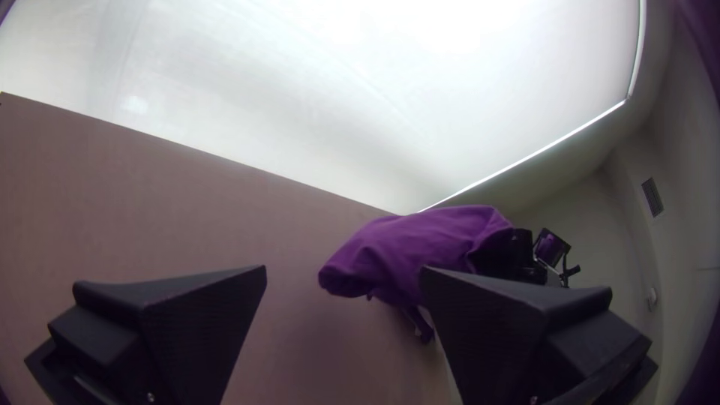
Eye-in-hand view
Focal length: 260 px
Comparing the point at column 312, row 267 with the point at column 277, row 316, the object at greater depth is the point at column 312, row 267.
Comparing the point at column 448, row 391 with the point at column 421, row 19, the object at greater depth is the point at column 448, row 391.
Comparing the point at column 176, row 169 with the point at column 464, row 304, the object at greater depth is the point at column 176, row 169.
The point at column 485, row 388 is at a depth of 55 millimetres.
A string stretched from the point at column 176, row 169 to the point at column 277, row 316 would measure 287 millimetres.
The distance from the point at column 312, row 267 to the point at column 448, row 391 is 673 millimetres.
